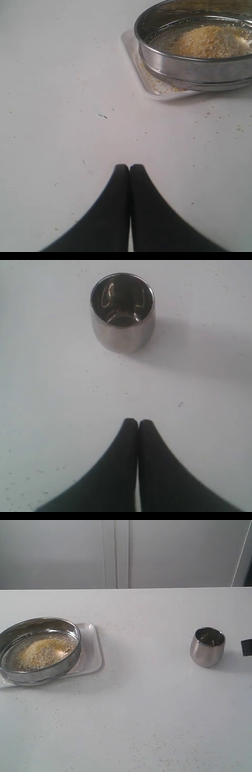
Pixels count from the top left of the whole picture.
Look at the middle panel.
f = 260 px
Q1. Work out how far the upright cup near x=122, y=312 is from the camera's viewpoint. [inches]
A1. That's 13.6 in.

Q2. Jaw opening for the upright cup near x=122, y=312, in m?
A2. Somewhere near 0.069 m.

